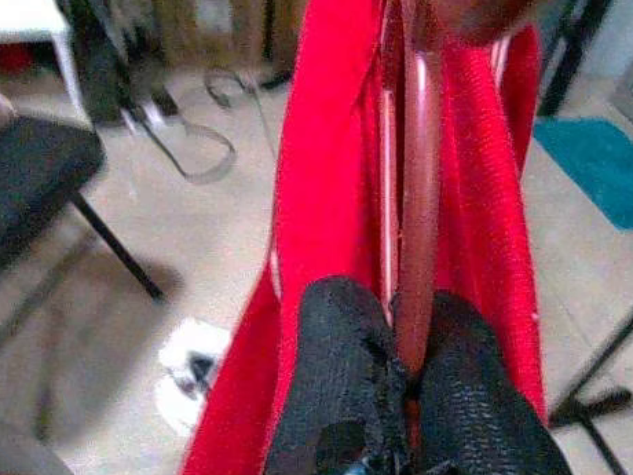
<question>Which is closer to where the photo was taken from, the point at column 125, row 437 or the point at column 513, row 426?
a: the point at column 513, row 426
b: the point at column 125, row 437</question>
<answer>a</answer>
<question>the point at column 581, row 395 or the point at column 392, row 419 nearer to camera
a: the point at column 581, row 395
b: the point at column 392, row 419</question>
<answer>b</answer>
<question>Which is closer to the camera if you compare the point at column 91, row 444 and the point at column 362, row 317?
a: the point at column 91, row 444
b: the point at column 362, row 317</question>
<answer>b</answer>
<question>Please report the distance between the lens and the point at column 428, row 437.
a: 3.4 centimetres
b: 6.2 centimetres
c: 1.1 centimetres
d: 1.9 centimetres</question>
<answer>b</answer>
